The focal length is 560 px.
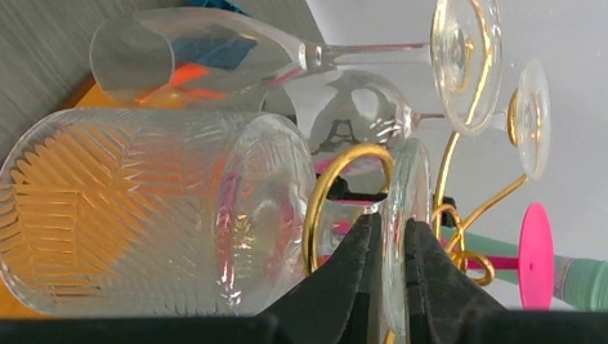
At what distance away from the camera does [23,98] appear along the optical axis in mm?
438

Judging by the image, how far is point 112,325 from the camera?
37 millimetres

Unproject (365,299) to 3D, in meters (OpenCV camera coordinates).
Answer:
(0.010, 0.021, 0.092)

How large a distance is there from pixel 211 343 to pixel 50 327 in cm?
1.0

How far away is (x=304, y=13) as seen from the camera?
2.267 feet

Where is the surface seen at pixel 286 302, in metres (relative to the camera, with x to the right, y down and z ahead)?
(-0.002, 0.021, 0.091)

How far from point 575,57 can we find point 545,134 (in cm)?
33.3

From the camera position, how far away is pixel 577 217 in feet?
2.520

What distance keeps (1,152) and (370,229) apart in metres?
0.374

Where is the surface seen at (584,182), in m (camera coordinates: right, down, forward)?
(0.385, 0.015, 0.716)

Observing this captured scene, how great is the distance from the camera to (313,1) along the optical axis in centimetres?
71.1

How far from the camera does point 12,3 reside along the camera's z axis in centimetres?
42.9

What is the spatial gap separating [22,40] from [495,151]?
1.871 ft

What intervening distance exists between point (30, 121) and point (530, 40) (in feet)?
1.631

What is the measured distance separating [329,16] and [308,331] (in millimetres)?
677

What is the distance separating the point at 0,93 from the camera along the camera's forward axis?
0.426 m

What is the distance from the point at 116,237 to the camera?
151 mm

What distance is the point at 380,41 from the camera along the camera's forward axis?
2.323 feet
